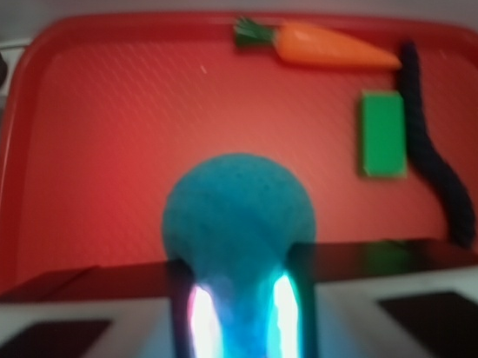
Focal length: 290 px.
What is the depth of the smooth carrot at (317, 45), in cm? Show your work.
Physical size ≈ 12.4 cm
Edge pixels: (234, 35), (395, 55)
Size in pixels = √((395 - 234)² + (55 - 35)²) = 162 px
Depth = focal length × physical size / size in pixels = 290 × 12.4 / 162 = 22.2 cm
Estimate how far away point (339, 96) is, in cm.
21.7
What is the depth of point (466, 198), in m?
0.191
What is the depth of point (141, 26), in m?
0.219
